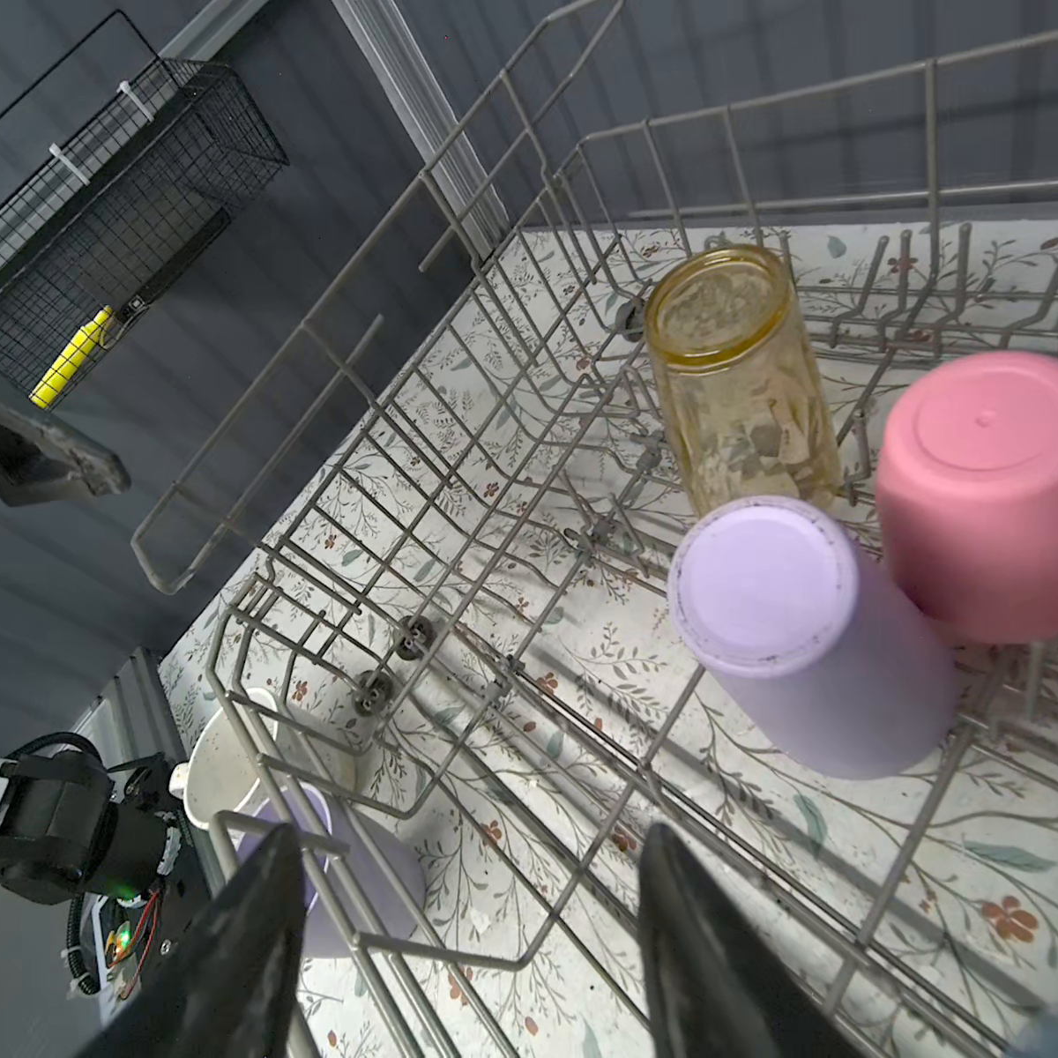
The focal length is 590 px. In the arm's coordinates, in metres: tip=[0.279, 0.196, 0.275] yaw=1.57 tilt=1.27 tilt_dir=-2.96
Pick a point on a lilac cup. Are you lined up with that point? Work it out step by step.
Lilac cup: at (804, 629)
Going straight down, the gripper lands at: (770, 1013)
Error right in the picture ≈ 0.064 m
Error up in the picture ≈ 0.071 m
Picture right, in the arm's axes = (cos(yaw), sin(yaw)) = (cos(1.57), sin(1.57)) = (0.001, 1.000)
Picture up, in the arm's axes = (-sin(yaw), cos(yaw)) = (-1.000, 0.001)
Move = error right × picture right + error up × picture up = 0.064 × (0.001, 1.000) + 0.071 × (-1.000, 0.001) = (-0.071, 0.064) m
New position = tip + move = (0.279, 0.196) + (-0.071, 0.064) = (0.208, 0.260) m
Distance to move = √((-0.071)² + 0.064²) = 0.096 m
Lined up (within 0.02 m)? 0.096 ≥ 0.02, so no
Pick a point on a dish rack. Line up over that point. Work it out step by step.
Dish rack: at (586, 725)
Going straight down, the gripper lands at: (770, 1013)
Error right in the picture ≈ -0.054 m
Error up in the picture ≈ 0.125 m
Picture right, in the arm's axes = (cos(yaw), sin(yaw)) = (cos(1.57), sin(1.57)) = (0.001, 1.000)
Picture up, in the arm's axes = (-sin(yaw), cos(yaw)) = (-1.000, 0.001)
Move = error right × picture right + error up × picture up = -0.054 × (0.001, 1.000) + 0.125 × (-1.000, 0.001) = (-0.125, -0.054) m
New position = tip + move = (0.279, 0.196) + (-0.125, -0.054) = (0.154, 0.142) m
Distance to move = √((-0.125)² + (-0.054)²) = 0.136 m
Lined up to begin with (within 0.02 m)? 0.136 ≥ 0.02, so no
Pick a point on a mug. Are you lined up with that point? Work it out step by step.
Mug: at (998, 460)
Going straight down, the gripper lands at: (770, 1013)
Error right in the picture ≈ 0.140 m
Error up in the picture ≈ 0.118 m
Picture right, in the arm's axes = (cos(yaw), sin(yaw)) = (cos(1.57), sin(1.57)) = (0.001, 1.000)
Picture up, in the arm's axes = (-sin(yaw), cos(yaw)) = (-1.000, 0.001)
Move = error right × picture right + error up × picture up = 0.140 × (0.001, 1.000) + 0.118 × (-1.000, 0.001) = (-0.118, 0.140) m
New position = tip + move = (0.279, 0.196) + (-0.118, 0.140) = (0.161, 0.336) m
Distance to move = √((-0.118)² + 0.140²) = 0.183 m
Lined up (within 0.02 m)? 0.183 ≥ 0.02, so no
